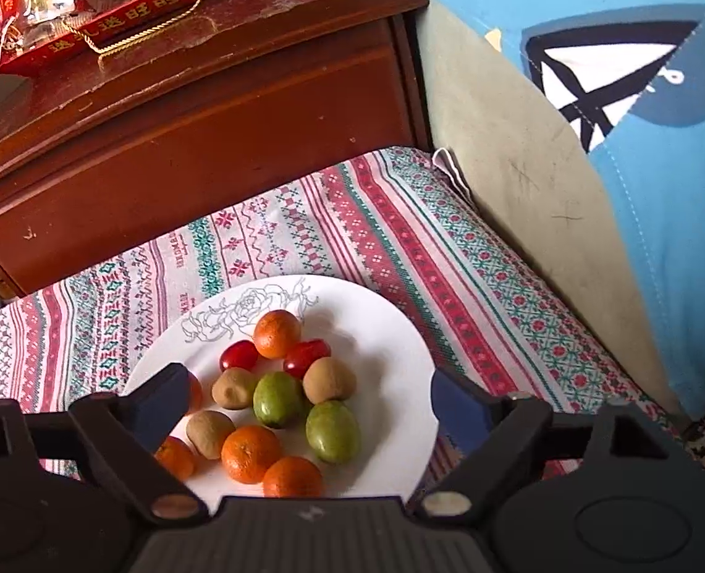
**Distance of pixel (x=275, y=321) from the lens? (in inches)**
I'd say 10.8 inches.

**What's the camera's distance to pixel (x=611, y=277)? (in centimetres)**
It's 21.4 centimetres away.

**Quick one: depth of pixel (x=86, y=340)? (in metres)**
0.341 metres.

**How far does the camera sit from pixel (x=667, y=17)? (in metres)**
That's 0.110 metres.

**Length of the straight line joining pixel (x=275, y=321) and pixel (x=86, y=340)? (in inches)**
approx 7.5 inches

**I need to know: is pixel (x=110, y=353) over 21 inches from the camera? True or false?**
False.

